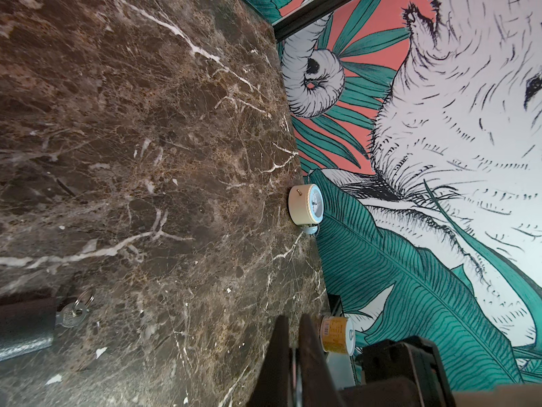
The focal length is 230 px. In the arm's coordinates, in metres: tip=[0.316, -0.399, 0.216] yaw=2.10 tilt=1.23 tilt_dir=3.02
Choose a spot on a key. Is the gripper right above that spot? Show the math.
Key: at (71, 314)
Going straight down, the gripper lands at: (79, 313)
Gap right in the picture: about -0.004 m
Gap up in the picture: about 0.000 m
Picture right, in the arm's axes = (cos(yaw), sin(yaw)) = (cos(2.10), sin(2.10)) = (-0.505, 0.863)
Picture up, in the arm's axes = (-sin(yaw), cos(yaw)) = (-0.863, -0.505)
Move = gap right * picture right + gap up * picture up = -0.004 * (-0.505, 0.863) + 0.000 * (-0.863, -0.505) = (0.002, -0.003) m
Goal = tip + move = (0.316, -0.399) + (0.002, -0.003) = (0.318, -0.402) m
Length of the move = sqrt(0.002^2 + (-0.003)^2) = 0.004 m
Lined up (within 0.02 m)? 0.004 < 0.02, so yes
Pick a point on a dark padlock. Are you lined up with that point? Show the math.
Dark padlock: at (21, 327)
Going straight down, the gripper lands at: (79, 313)
Gap right in the picture: about -0.031 m
Gap up in the picture: about -0.006 m
Picture right, in the arm's axes = (cos(yaw), sin(yaw)) = (cos(2.10), sin(2.10)) = (-0.505, 0.863)
Picture up, in the arm's axes = (-sin(yaw), cos(yaw)) = (-0.863, -0.505)
Move = gap right * picture right + gap up * picture up = -0.031 * (-0.505, 0.863) + (-0.006) * (-0.863, -0.505) = (0.021, -0.024) m
Goal = tip + move = (0.316, -0.399) + (0.021, -0.024) = (0.337, -0.423) m
Length of the move = sqrt(0.021^2 + (-0.024)^2) = 0.032 m
Lined up (within 0.02 m)? 0.032 >= 0.02, so no
